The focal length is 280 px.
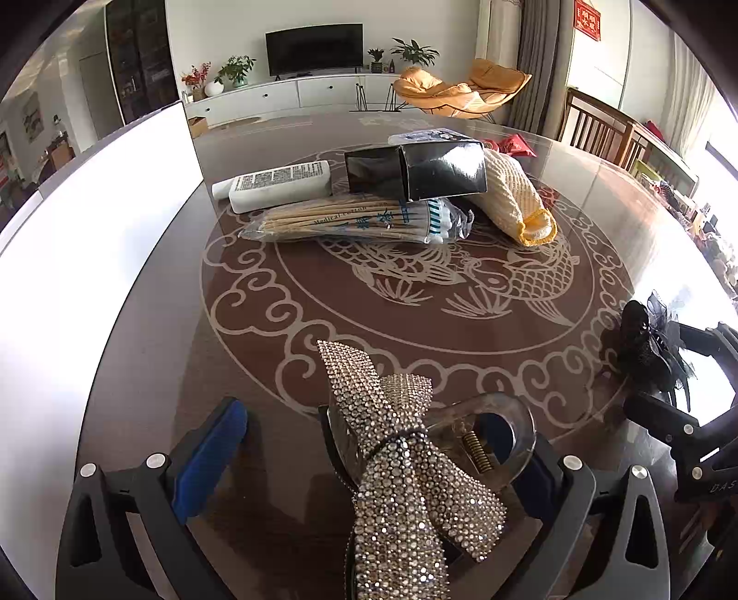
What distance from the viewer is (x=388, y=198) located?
0.546 feet

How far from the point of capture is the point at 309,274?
16.1cm

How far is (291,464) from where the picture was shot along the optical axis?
97 millimetres

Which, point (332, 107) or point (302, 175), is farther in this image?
point (332, 107)

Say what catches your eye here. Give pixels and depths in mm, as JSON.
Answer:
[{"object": "cotton swab packet", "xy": [360, 221], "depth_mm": 164}, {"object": "white bottle", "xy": [281, 184], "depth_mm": 200}, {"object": "rhinestone bow hair clip", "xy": [406, 466], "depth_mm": 56}]

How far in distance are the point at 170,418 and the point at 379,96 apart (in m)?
3.226

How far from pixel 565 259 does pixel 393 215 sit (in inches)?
5.67

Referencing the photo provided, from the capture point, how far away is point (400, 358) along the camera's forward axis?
0.129 meters

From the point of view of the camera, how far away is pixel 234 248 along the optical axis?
0.575 ft

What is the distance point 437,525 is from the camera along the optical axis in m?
0.046

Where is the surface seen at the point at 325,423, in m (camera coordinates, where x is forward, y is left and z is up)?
(0.108, 0.017, -0.047)

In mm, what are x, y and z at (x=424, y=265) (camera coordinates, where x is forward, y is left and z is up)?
(167, -36, 27)

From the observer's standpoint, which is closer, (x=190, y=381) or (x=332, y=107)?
(x=190, y=381)

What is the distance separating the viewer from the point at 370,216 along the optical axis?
16.4 cm

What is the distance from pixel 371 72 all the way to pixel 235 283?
11.087ft

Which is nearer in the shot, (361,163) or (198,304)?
(198,304)

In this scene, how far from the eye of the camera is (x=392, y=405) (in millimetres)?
70
